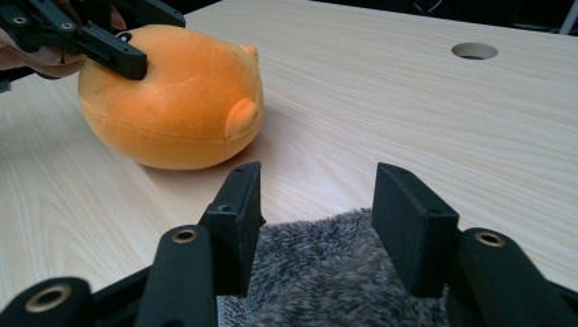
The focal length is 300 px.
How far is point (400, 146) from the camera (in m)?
0.252
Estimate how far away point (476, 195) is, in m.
0.206
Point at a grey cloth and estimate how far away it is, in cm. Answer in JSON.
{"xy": [326, 282], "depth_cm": 12.4}
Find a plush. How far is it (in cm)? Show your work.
Position in the image: (179, 119)
Endpoints: (79, 80), (261, 116)
Size in pixels = √((261 - 79)² + (116 - 80)²) = 186 px
True size ≈ 13.6 cm
Depth = focal length · true size / size in pixels = 300 · 13.6 / 186 = 21.9 cm
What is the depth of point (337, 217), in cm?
18.9
